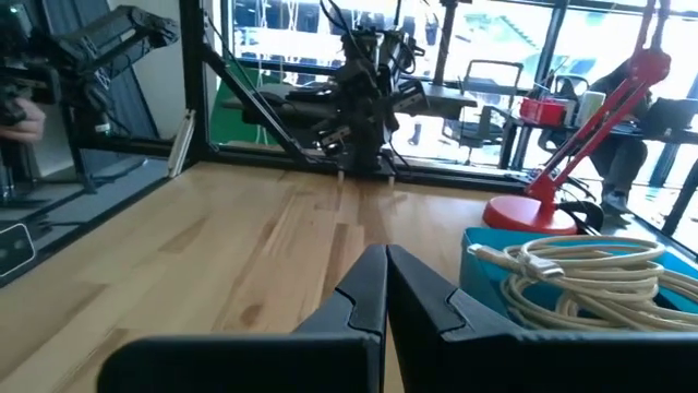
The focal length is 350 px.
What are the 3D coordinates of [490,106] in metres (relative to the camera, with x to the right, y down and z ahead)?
(1.193, -0.801, 3.132)

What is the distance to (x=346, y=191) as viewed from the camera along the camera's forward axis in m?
0.680

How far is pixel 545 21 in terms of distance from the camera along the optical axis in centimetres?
341.1

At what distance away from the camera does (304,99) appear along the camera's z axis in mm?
1183

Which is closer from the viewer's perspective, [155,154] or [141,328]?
[141,328]

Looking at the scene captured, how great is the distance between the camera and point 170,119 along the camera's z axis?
3.306 metres

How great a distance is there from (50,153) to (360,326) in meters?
3.490

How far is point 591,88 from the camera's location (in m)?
2.544

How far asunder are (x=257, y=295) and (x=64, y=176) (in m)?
3.200

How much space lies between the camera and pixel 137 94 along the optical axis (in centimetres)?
306.9

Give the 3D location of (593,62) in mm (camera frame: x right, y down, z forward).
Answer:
(2334, -1313, 3434)

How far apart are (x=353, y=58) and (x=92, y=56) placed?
55.6cm

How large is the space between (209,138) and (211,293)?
466 mm

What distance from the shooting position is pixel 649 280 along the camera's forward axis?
30.8 cm

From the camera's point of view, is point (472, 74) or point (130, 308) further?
point (472, 74)

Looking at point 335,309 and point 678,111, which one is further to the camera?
point 678,111

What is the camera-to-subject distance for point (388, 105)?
0.555m

